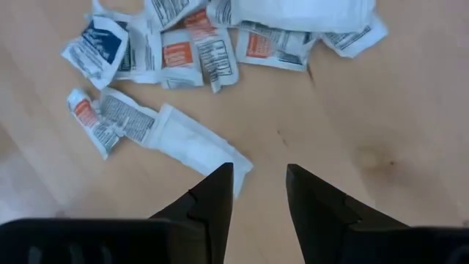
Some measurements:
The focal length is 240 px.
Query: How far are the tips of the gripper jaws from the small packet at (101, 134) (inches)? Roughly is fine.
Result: ~5 inches
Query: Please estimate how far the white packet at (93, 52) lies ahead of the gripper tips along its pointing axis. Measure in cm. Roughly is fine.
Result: ~8 centimetres
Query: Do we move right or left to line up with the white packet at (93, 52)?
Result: left
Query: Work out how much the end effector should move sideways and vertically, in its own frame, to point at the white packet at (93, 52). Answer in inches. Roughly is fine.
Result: left: 4 inches, then up: 2 inches
